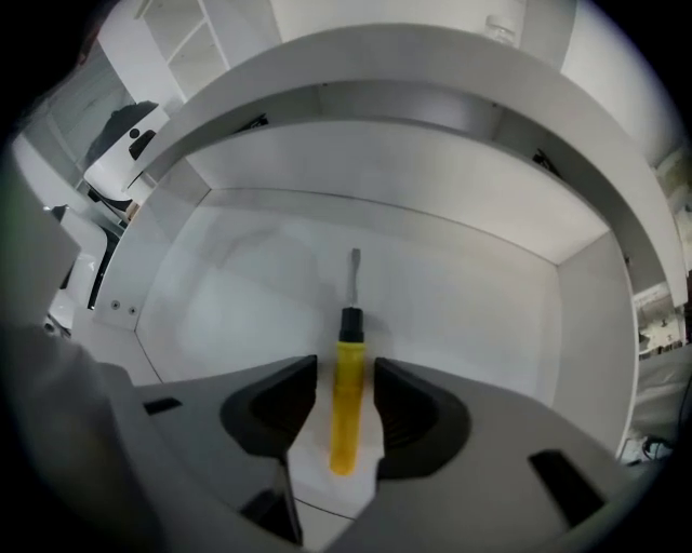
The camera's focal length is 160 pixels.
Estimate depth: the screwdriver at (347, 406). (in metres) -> around 0.098 metres
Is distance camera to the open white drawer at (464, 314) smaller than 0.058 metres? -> no
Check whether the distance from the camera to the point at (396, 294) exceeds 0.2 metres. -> no
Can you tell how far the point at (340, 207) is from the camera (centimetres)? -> around 14.8 centimetres
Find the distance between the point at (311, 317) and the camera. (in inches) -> around 4.6 inches
